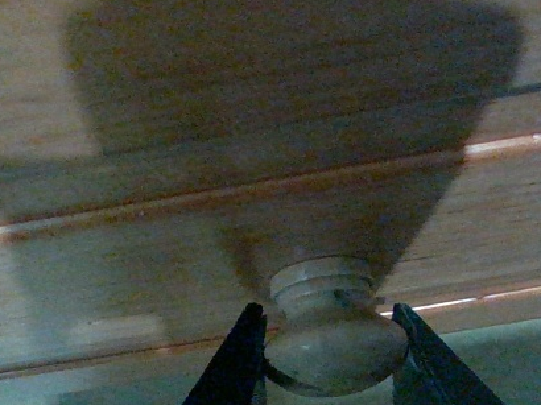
When point column 29, row 356 and point column 251, row 370 are compared by distance to the camera, the closer is point column 251, row 370.
The estimated depth of the round drawer knob @ column 334, row 350 from the camera is 8 cm.
Point column 190, row 217 lies at roughly 8 cm from the camera.
The camera is separated from point column 292, row 70 by 6 cm.
